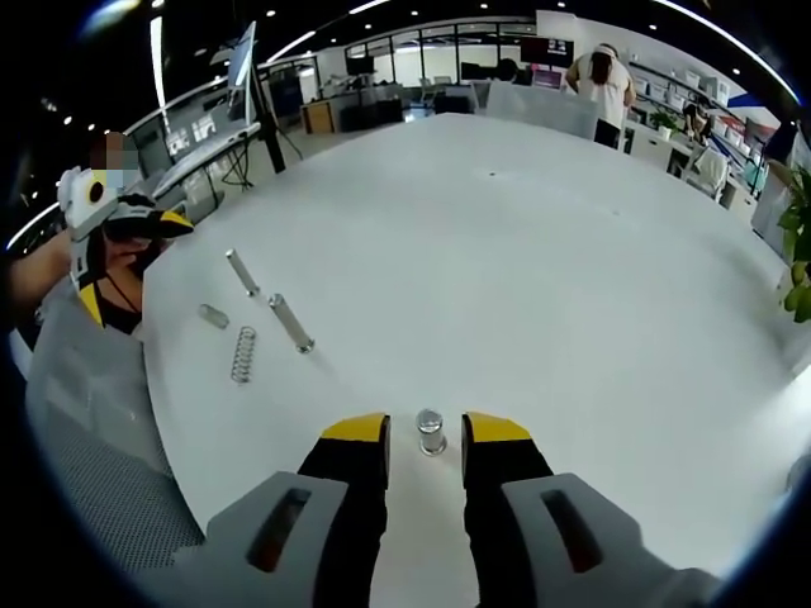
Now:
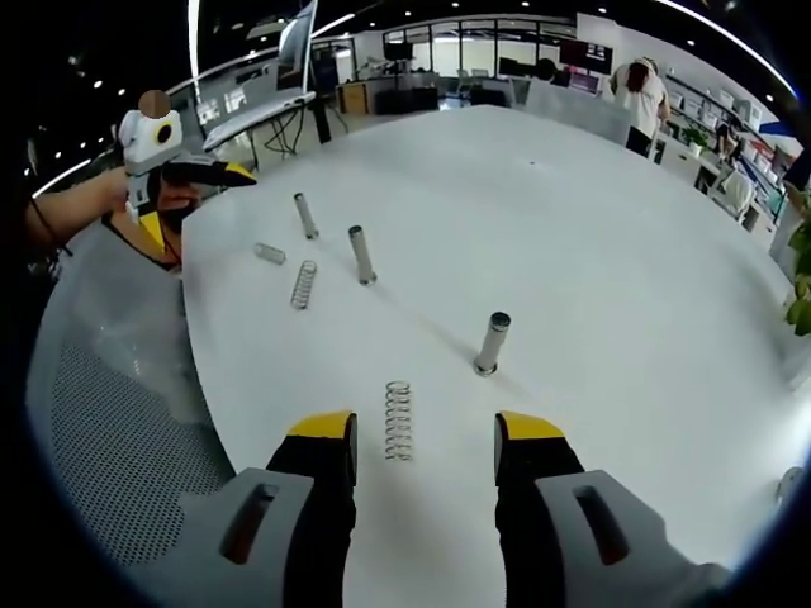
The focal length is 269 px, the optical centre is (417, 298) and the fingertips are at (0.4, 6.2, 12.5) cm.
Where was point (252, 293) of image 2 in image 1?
[200, 363]
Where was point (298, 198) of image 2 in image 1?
[231, 257]
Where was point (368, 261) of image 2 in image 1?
[300, 329]
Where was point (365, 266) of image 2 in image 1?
[298, 334]
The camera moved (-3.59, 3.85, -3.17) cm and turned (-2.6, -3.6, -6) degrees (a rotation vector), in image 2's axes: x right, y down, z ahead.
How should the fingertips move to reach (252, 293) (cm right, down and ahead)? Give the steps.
Match in image 1: (200, 363)
Lens distortion: too large to triangulate
Estimated depth ≈ 24.7 cm
Right of the camera ≈ -17.4 cm
Down from the camera ≈ -0.5 cm
Offset = (right, down, depth) - fingertips = (-17.4, -0.5, 24.7) - (0.4, 6.2, 12.5) = (-17.8, -6.7, 12.2) cm
Between the fingers? no
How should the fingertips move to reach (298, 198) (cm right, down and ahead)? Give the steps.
Match in image 1: (231, 257)
Lens distortion: too large to triangulate
Estimated depth ≈ 26.1 cm
Right of the camera ≈ -13.1 cm
Down from the camera ≈ -11.0 cm
Offset = (right, down, depth) - fingertips = (-13.1, -11.0, 26.1) - (0.4, 6.2, 12.5) = (-13.5, -17.2, 13.6) cm
Between the fingers? no
